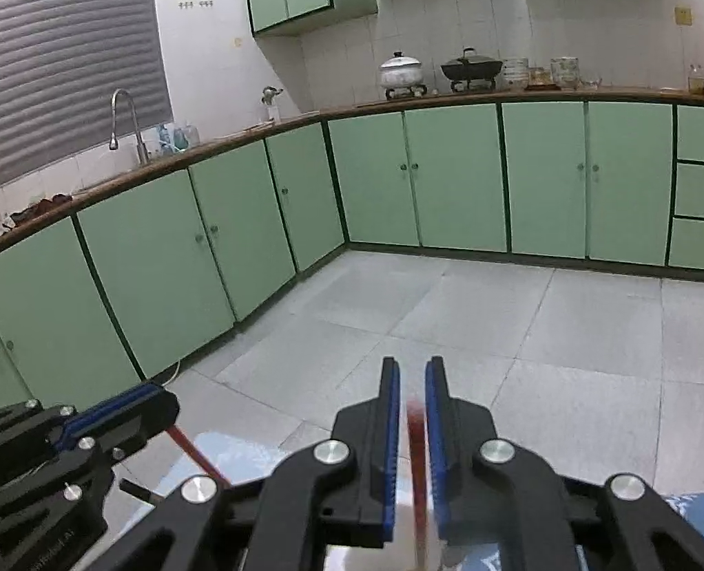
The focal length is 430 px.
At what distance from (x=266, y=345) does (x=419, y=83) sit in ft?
4.881

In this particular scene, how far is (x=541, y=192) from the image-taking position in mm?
1634

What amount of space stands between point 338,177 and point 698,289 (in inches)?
73.55

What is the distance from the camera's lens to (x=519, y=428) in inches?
40.88

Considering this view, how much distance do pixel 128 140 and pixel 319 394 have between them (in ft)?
4.990

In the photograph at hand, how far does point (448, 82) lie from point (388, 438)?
2389 millimetres

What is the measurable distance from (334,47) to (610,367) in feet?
7.948

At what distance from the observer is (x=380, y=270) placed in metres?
2.106

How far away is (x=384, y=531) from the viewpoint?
0.066 meters

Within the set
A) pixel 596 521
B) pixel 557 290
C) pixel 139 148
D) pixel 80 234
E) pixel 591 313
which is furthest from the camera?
pixel 139 148

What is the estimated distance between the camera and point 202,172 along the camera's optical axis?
1564 millimetres

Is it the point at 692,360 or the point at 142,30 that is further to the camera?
the point at 142,30

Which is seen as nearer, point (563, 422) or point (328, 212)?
point (563, 422)

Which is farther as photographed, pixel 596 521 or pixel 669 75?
pixel 669 75

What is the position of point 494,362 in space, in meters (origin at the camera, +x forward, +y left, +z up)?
(1.306, -0.461, -0.255)

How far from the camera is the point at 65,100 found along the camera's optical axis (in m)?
1.477

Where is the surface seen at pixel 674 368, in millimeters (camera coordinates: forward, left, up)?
(1025, -997, -278)

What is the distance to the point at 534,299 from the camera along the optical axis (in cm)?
157.0

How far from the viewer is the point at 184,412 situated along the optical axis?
139.4 centimetres

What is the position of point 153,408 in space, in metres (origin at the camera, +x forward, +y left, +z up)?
(0.160, 0.085, -0.052)

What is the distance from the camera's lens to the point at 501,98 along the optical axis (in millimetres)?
1538

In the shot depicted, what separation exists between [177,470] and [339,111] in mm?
1964

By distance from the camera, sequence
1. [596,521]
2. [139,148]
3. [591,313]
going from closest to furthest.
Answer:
1. [596,521]
2. [591,313]
3. [139,148]
